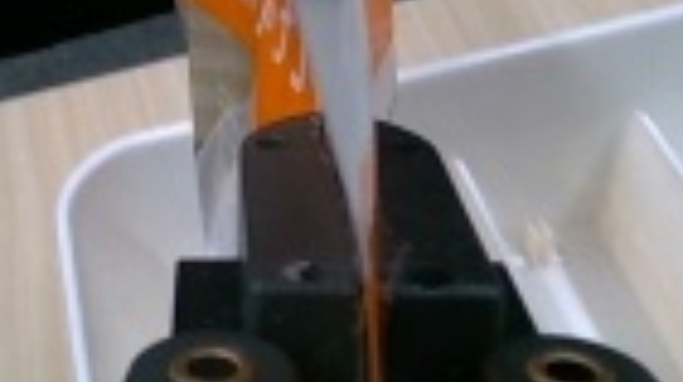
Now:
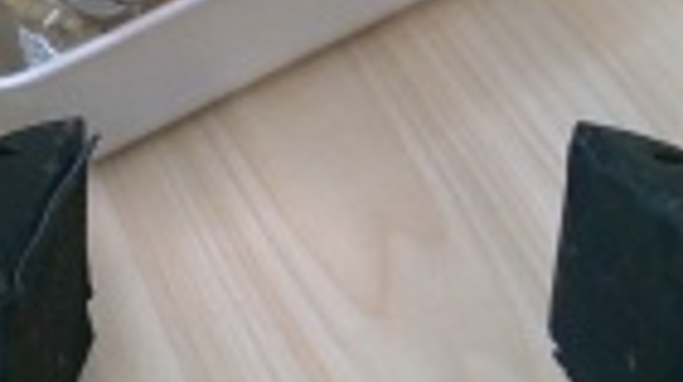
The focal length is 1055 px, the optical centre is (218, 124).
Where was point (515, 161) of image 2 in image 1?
out of view
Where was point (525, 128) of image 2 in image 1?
out of view
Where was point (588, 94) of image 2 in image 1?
out of view
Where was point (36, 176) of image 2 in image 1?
on the gripper
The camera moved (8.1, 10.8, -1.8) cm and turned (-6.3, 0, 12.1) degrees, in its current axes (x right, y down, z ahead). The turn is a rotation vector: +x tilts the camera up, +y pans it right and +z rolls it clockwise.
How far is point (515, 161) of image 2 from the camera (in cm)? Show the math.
In image 1: out of view, so can't triangulate
Depth: about 25.9 cm
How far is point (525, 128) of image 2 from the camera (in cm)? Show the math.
In image 1: out of view, so can't triangulate
Depth: about 26.3 cm
